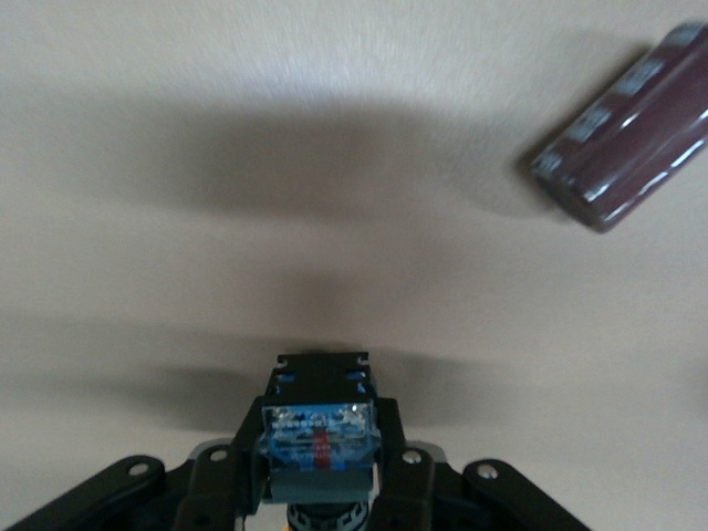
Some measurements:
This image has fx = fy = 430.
What's the z-distance of the point at (345, 441) from the camera in cm?
About 12.9 cm.
distance from camera to the point at (284, 76) in cm?
About 12.6 cm.
Is the point at (220, 398) nearer the camera than the point at (627, 176), or is it the reverse?
The point at (627, 176).
